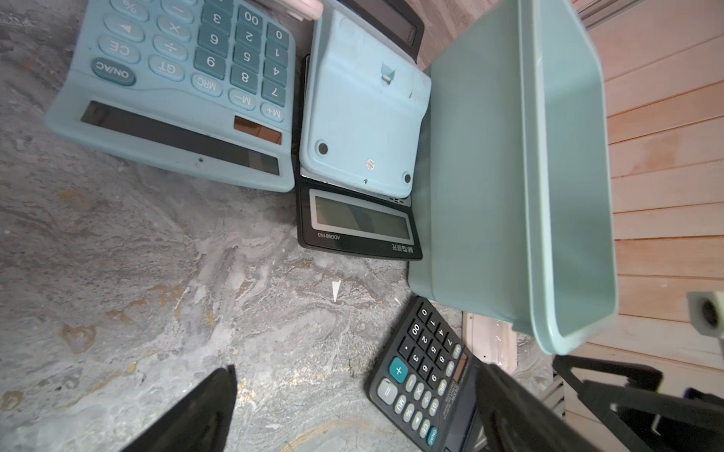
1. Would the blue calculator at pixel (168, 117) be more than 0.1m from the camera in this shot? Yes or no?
Yes.
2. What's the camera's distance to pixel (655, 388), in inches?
8.6in.
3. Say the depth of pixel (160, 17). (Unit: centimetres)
15.5cm.
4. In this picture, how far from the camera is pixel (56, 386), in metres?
0.134m.
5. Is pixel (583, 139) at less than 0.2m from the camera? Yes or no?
No.
